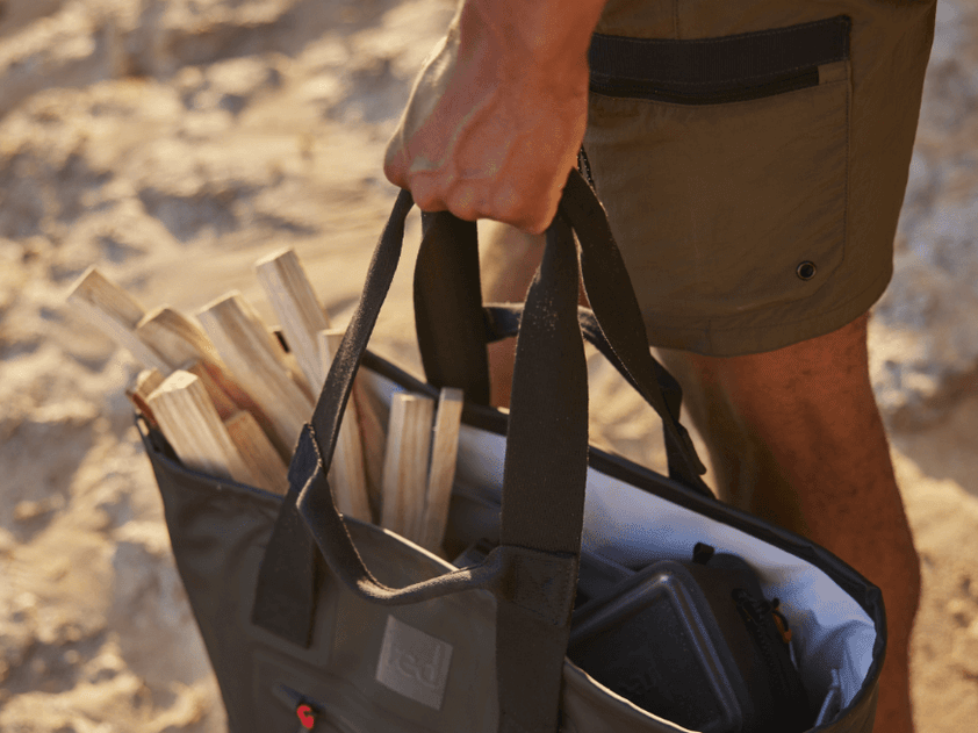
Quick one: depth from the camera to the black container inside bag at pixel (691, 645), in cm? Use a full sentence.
The camera's distance to the black container inside bag at pixel (691, 645) comes out to 61.8 centimeters.

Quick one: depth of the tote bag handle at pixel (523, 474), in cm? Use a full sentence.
The camera's distance to the tote bag handle at pixel (523, 474) comes out to 57.7 centimeters.

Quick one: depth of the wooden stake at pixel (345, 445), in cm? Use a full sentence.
The camera's distance to the wooden stake at pixel (345, 445) comes out to 73.0 centimeters.

